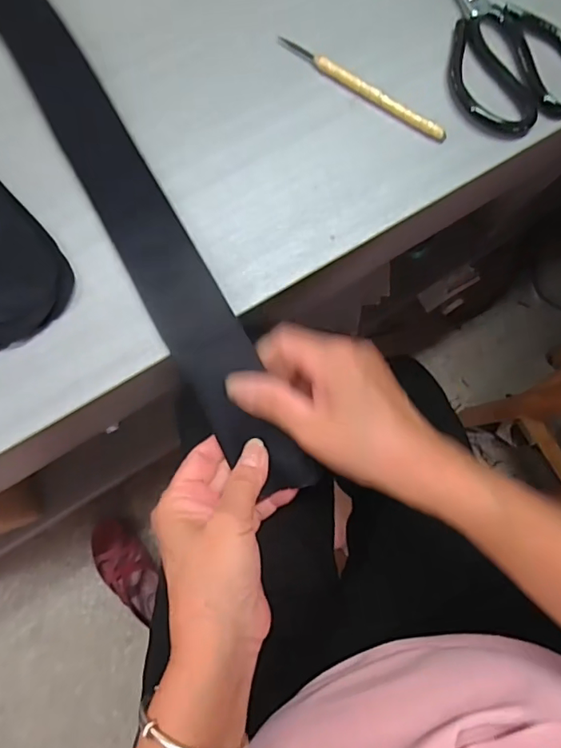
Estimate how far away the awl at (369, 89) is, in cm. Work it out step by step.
Edges: (278, 38), (445, 139)
Real span ≈ 14.8 cm
Span in pixels = √((445 - 278)² + (139 - 38)²) = 195 px
Focal length ≈ 520 px
Distance = focal length · real span / span in pixels = 520 · 14.8 / 195 = 39.5 cm
